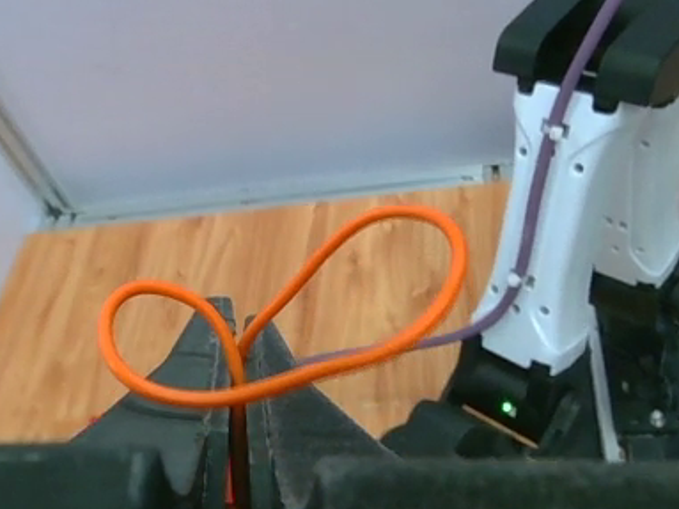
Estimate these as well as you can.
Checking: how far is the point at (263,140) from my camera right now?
102.1 centimetres, roughly.
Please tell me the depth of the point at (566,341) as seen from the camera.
It's 50.2 centimetres away.
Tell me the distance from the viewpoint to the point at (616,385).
The depth is 73.2 centimetres.
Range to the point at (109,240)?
The camera is 103.8 centimetres from the point at (109,240).
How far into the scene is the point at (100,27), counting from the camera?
I'd say 89.4 centimetres.
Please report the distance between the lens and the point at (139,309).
Depth: 94.2 centimetres.
